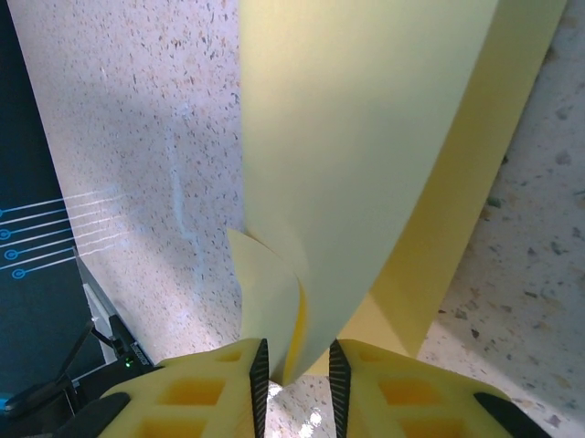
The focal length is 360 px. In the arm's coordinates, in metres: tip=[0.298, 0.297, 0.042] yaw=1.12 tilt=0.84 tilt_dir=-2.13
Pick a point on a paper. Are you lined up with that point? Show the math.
Paper: pixel (366, 137)
Going straight down, the gripper lands at: (366, 311)
Error right in the image ≈ -0.006 m
Error up in the image ≈ 0.052 m
Image right, in the arm's axes = (cos(yaw), sin(yaw)) = (cos(1.12), sin(1.12)) = (0.436, 0.900)
Image up, in the arm's axes = (-sin(yaw), cos(yaw)) = (-0.900, 0.436)
Move = error right × image right + error up × image up = -0.006 × (0.436, 0.900) + 0.052 × (-0.900, 0.436) = (-0.049, 0.017) m
New position = tip + move = (0.298, 0.297) + (-0.049, 0.017) = (0.249, 0.314) m
Distance to move = √((-0.049)² + 0.017²) = 0.052 m
Lined up (within 0.02 m)? 0.052 ≥ 0.02, so no
